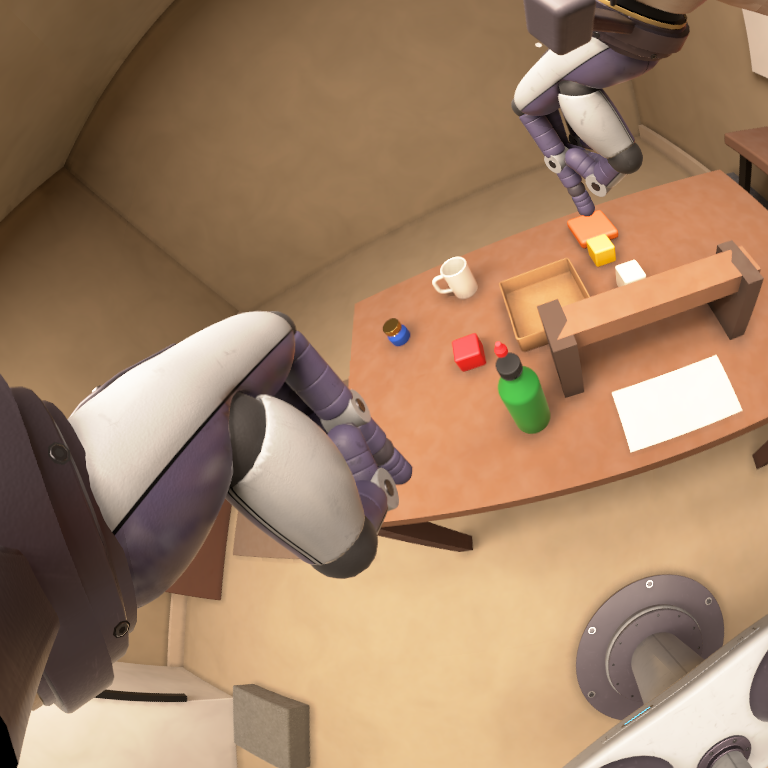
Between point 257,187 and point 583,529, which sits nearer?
point 583,529

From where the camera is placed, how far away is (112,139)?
67.57 inches

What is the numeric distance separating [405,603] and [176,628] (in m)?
1.894

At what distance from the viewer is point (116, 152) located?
182.4 cm

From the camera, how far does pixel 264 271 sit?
3.080 m

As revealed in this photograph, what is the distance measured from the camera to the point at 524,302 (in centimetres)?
75.0

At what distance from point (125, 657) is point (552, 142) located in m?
3.027

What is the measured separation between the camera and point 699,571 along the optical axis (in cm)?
71.3

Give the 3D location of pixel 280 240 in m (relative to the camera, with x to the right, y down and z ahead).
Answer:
(-0.907, -1.257, 2.797)

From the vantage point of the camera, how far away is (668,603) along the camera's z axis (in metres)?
0.705

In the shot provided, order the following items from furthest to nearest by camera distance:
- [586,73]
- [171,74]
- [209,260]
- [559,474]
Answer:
[209,260], [171,74], [559,474], [586,73]

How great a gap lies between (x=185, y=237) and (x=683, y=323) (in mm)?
3469

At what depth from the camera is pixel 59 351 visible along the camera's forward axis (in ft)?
5.647

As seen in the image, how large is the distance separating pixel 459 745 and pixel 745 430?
141.5 cm

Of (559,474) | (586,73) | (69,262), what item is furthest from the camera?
(69,262)

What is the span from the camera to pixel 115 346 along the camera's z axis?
7.095 feet

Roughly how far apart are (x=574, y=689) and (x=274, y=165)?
341.3cm

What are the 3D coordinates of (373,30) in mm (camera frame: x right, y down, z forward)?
(-65, -2198, 1376)

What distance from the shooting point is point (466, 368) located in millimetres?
746

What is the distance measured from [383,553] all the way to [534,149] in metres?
2.818

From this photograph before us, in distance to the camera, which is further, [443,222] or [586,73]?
[443,222]

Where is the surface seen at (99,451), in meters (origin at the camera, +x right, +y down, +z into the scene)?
(-0.048, 0.011, 0.044)
